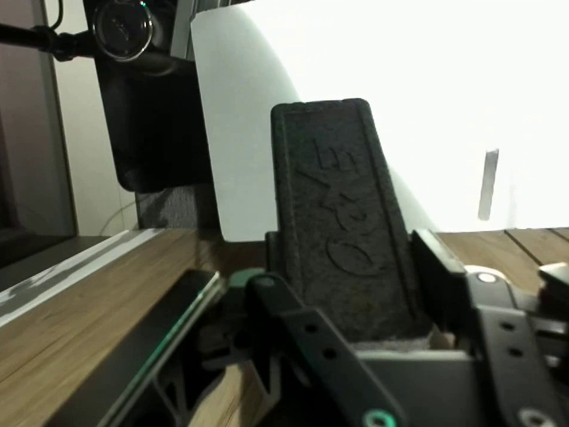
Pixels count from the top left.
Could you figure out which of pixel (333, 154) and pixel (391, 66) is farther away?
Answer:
pixel (391, 66)
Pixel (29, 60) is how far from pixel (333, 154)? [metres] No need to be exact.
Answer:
1.48m
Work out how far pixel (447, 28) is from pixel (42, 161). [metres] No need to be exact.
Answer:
1.37m
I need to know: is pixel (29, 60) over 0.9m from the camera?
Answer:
yes
